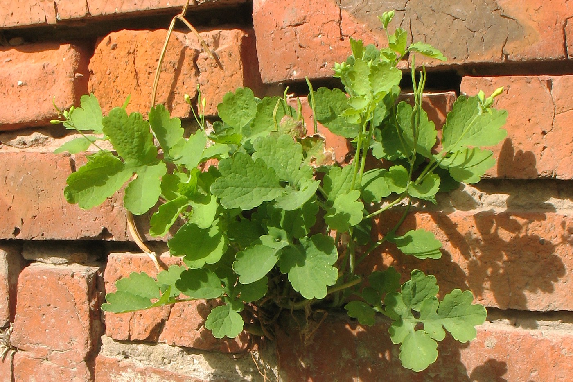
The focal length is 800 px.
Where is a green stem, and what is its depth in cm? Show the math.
Location: (387, 234)
Edges: (359, 263), (411, 200)
Span in the image = √((411 - 359)² + (263 - 200)²) = 82 px
True span ≈ 5.8 cm
Distance from the camera = focal length · true span / span in the image = 800 · 5.8 / 82 = 56.6 cm
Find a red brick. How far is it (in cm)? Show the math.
Location: (177, 71)
Edges: (90, 75), (254, 62)
Span in the image = √((254 - 90)² + (75 - 62)²) = 165 px
True span ≈ 13.0 cm
Distance from the camera = focal length · true span / span in the image = 800 · 13.0 / 165 = 63.0 cm
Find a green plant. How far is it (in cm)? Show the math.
Location: (295, 198)
Edges: (68, 198), (477, 180)
Span in the image = √((477 - 68)² + (198 - 180)²) = 409 px
True span ≈ 27.8 cm
Distance from the camera = focal length · true span / span in the image = 800 · 27.8 / 409 = 54.4 cm
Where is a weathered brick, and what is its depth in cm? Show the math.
Location: (177, 363)
Edges: (97, 360), (274, 368)
Span in the image = √((274 - 97)² + (368 - 360)²) = 177 px
True span ≈ 14.3 cm
Distance from the camera = focal length · true span / span in the image = 800 · 14.3 / 177 = 64.6 cm
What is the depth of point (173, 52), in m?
0.63
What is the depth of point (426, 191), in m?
0.54
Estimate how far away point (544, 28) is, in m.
0.56
